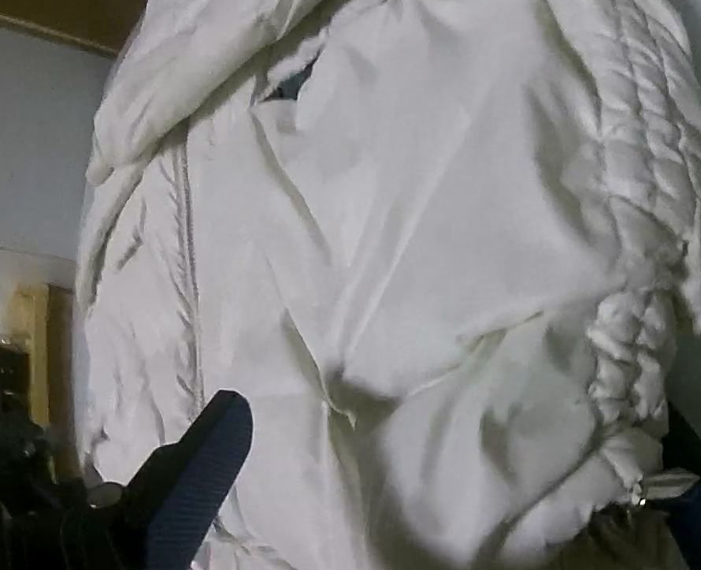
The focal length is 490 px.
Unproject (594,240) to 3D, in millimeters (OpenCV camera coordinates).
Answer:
(44, -8, 80)

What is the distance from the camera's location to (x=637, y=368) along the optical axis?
0.260 feet

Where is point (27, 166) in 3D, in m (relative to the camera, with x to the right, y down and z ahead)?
(-0.618, -0.208, 0.749)

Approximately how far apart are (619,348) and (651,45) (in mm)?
71

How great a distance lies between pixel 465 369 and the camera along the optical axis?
0.322ft

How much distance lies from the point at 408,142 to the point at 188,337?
15.8 cm

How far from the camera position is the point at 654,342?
0.079 meters

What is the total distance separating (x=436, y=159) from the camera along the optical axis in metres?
0.110

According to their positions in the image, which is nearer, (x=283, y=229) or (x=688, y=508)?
(x=688, y=508)

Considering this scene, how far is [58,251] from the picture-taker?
2.501 feet

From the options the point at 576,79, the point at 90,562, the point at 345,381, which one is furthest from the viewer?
the point at 345,381

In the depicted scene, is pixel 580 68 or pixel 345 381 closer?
pixel 580 68

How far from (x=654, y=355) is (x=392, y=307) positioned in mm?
61

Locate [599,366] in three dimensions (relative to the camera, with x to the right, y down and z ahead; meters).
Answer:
(0.045, 0.015, 0.080)

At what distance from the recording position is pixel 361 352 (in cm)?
12.5

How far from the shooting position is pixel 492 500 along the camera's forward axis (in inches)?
3.19

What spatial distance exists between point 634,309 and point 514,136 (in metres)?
0.042

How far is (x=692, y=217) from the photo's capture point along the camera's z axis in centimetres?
7.9

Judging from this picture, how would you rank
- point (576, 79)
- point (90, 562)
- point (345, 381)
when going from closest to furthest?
point (90, 562) < point (576, 79) < point (345, 381)

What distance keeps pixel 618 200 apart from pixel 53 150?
3.228 feet

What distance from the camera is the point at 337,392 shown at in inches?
5.33

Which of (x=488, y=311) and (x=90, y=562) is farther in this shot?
(x=488, y=311)
